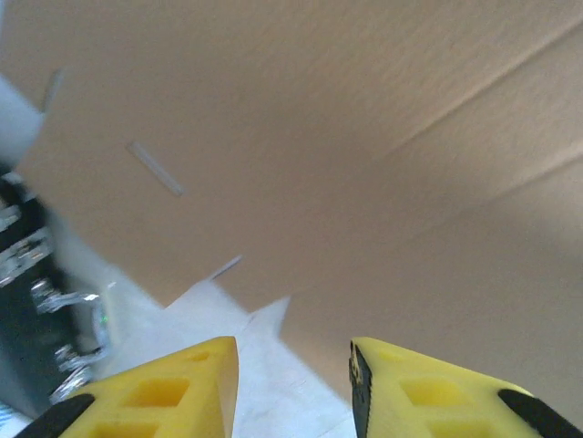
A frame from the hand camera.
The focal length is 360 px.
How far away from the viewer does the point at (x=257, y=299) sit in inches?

approx. 9.3 in

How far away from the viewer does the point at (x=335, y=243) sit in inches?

approx. 7.4 in

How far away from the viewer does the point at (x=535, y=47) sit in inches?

approx. 4.5 in

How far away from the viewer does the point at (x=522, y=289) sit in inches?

approx. 6.5 in

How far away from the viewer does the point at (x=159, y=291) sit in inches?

approx. 10.7 in

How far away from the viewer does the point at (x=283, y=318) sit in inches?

approx. 9.3 in

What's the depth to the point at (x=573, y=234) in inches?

approx. 5.6 in

